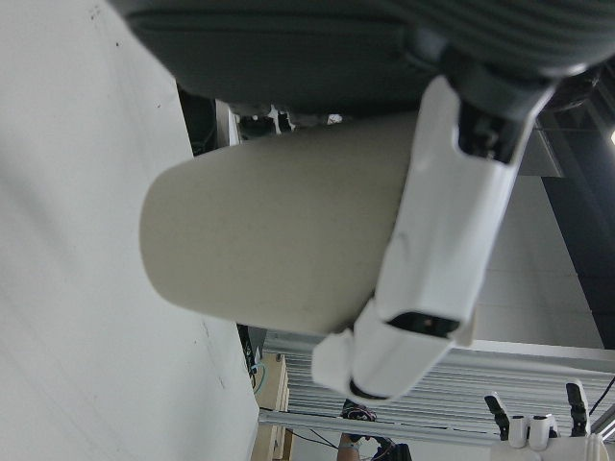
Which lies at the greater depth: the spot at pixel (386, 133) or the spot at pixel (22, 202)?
spot at pixel (22, 202)
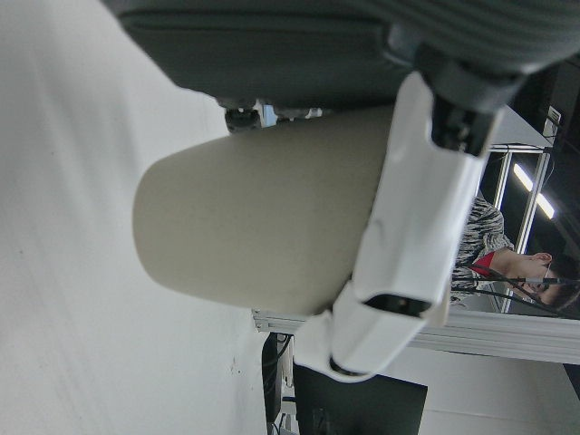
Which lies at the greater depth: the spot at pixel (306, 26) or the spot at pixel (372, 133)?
spot at pixel (372, 133)
